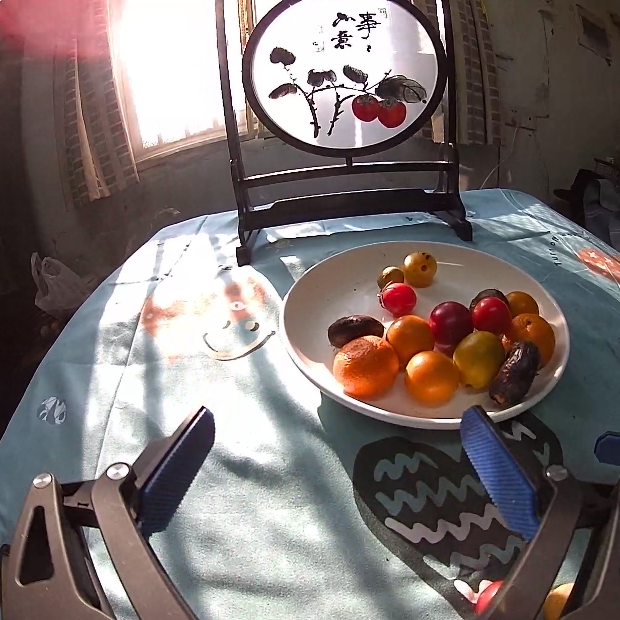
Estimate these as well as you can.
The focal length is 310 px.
Q1. Pulling the dark stand near [443, 201] to centre it in the picture: is the trailing edge its left or right side?
A1. right

Q2. From this camera angle, which side of the red tomato near [491, 315] should you avoid searching to find the fruit near [365, 364]: right or left?
A2. right

Q3. Which way would a fan aimed from the fruit near [365, 364] at the red tomato near [491, 315] push the air, left or right as seen by the camera?
A3. right

